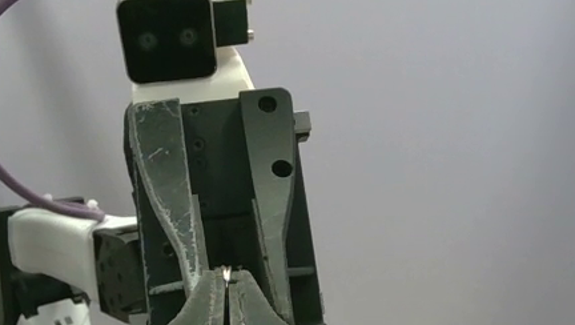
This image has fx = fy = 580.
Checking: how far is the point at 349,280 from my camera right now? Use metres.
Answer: Estimated at 0.742 metres.
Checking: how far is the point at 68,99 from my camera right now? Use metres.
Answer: Estimated at 0.726 metres.
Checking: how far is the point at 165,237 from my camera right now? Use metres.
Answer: Estimated at 0.224 metres.
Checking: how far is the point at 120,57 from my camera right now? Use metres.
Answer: Estimated at 0.725 metres.
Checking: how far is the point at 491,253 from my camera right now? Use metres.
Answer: Estimated at 0.749 metres.
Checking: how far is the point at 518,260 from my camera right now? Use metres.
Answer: Estimated at 0.750 metres.
